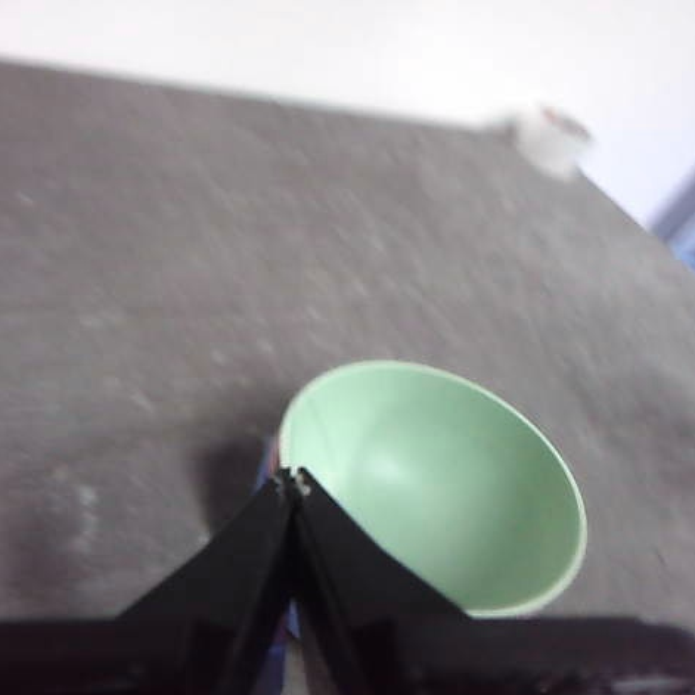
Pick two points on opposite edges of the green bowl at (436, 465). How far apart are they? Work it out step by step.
Actual size ≈ 15.1 cm
Opposite edges: (322, 375), (571, 578)
Size in the image = √((571 - 322)² + (578 - 375)²) = 321 px
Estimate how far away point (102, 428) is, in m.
0.41
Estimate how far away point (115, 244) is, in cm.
53.8
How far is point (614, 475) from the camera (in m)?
0.57
